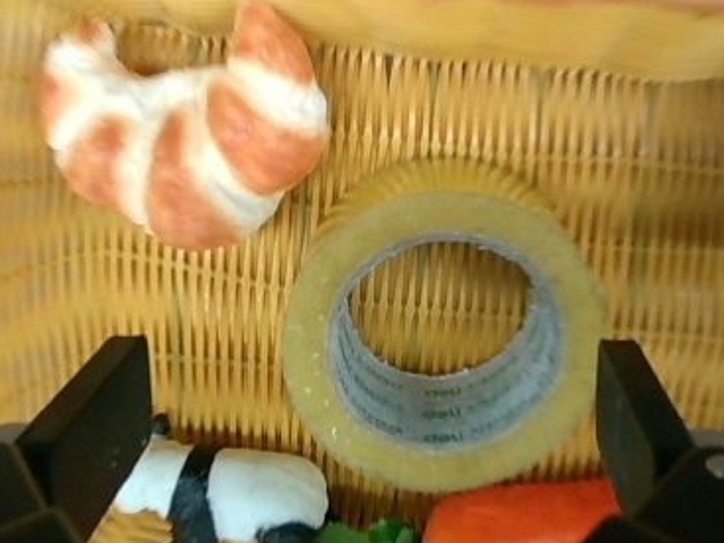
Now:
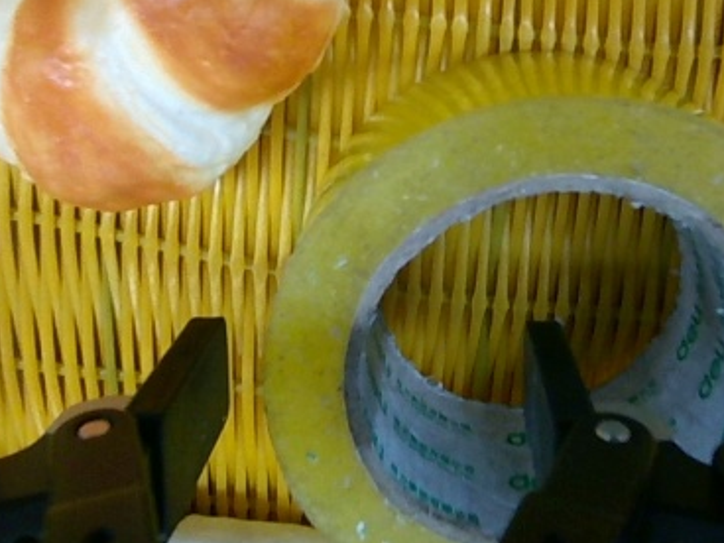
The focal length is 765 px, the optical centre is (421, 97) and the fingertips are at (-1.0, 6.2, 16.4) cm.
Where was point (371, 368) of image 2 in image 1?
[341, 343]
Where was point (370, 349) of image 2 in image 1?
[341, 332]
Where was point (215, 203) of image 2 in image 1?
[247, 248]
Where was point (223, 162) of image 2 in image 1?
[258, 223]
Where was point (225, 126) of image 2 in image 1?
[261, 204]
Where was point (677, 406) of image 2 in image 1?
[523, 368]
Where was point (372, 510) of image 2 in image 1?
[341, 421]
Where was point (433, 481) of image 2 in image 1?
[377, 409]
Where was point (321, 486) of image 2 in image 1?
[312, 406]
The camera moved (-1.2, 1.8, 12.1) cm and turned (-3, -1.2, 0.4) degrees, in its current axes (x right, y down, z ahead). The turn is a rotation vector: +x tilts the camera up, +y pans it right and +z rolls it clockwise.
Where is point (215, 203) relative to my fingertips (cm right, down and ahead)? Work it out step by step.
Same point in image 1: (247, 248)
Lens distortion: small
Corrected for the turn = (247, 248) rotated by (3, 1.2, -0.4) degrees = (266, 207)
Disparity in x = 266 - 215 = 51 px
Pixels from centre = 266 - 421 = -155 px
Depth = (focal length × move right - pixels from centre × move ahead) / disparity = (765 × (-1.2) - (-155) × 12.1) / 51 = (-918 - (-1875.5)) / 51 = 957.5 / 51 = 18.8 cm
Right of the camera = (x - centre x) × depth / focal length = (215 - 421) × 18.8 / 765 = -5.1 cm
Down from the camera = (y - centre y) × depth / focal length = (203 - 97) × 18.8 / 765 = 2.6 cm
From the fingertips = (right, down, depth) - fingertips = (-5.1, 2.6, 18.8) - (-1.0, 6.2, 16.4) = (-4.1, -3.6, 2.4) cm
Would closing now pinch that exact spot? no
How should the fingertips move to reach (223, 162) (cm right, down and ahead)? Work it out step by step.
Same point in image 1: (258, 223)
Lens distortion: small
Corrected for the turn = (258, 223) rotated by (3, 1.2, -0.4) degrees = (277, 183)
Disparity in x = 277 - 223 = 54 px
Pixels from centre = 277 - 421 = -144 px
Depth = (focal length × move right - pixels from centre × move ahead) / disparity = (765 × (-1.2) - (-144) × 12.1) / 54 = (-918 - (-1742.4)) / 54 = 824.4 / 54 = 15.3 cm
Right of the camera = (x - centre x) × depth / focal length = (223 - 421) × 15.3 / 765 = -4.0 cm
Down from the camera = (y - centre y) × depth / focal length = (162 - 97) × 15.3 / 765 = 1.3 cm
From the fingertips = (right, down, depth) - fingertips = (-4.0, 1.3, 15.3) - (-1.0, 6.2, 16.4) = (-3.0, -4.9, -1.1) cm
Would closing now pinch that exact spot? no
